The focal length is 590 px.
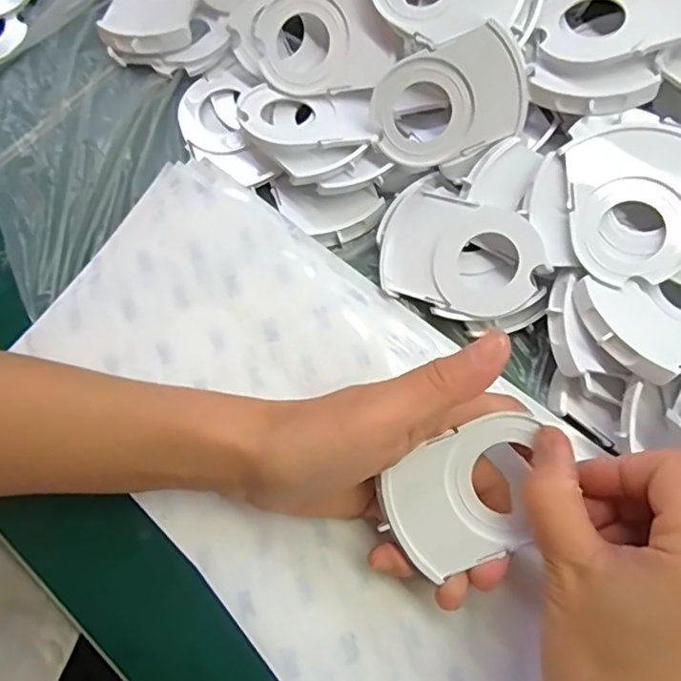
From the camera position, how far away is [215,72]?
35.2cm

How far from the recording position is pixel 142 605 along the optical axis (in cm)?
27.9

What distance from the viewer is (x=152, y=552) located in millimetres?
285

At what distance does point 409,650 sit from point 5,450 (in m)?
0.19

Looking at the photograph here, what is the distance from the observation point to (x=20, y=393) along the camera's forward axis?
24.0 cm

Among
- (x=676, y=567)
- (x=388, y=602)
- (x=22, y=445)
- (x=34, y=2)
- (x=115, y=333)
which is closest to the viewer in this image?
(x=676, y=567)

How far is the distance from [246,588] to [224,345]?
0.12 m

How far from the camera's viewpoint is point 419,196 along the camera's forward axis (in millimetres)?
309

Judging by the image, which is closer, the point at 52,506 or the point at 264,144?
the point at 52,506

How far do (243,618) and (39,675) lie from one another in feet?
0.44

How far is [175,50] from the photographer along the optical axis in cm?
34.8

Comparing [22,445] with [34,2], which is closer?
[22,445]

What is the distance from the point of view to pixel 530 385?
1.001 feet

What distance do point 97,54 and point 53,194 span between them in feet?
0.32

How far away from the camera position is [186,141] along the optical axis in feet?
1.12

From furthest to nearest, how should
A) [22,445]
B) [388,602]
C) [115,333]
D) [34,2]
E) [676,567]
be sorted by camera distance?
[34,2], [115,333], [388,602], [22,445], [676,567]

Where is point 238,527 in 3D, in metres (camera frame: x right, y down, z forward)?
(-0.048, 0.088, 0.280)

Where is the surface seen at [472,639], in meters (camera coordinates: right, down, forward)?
(0.058, 0.131, 0.260)

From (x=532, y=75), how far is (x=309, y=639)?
0.29 metres

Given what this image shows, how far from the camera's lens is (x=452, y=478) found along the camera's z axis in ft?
0.80

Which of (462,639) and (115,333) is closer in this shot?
(462,639)

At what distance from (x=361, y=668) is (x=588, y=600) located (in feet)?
0.36

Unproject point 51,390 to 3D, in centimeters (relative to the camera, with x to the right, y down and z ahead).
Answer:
(-11.8, 2.0, 24.2)
